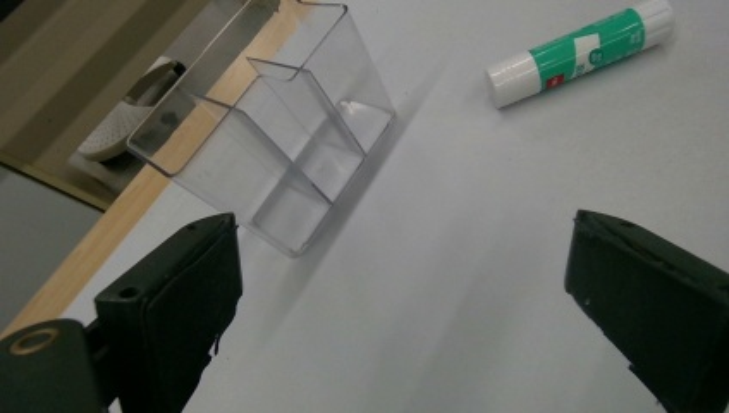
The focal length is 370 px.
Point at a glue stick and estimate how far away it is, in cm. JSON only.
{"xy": [633, 30], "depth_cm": 20.0}
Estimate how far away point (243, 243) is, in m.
0.27
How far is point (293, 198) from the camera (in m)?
0.22
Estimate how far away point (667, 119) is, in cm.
19.2
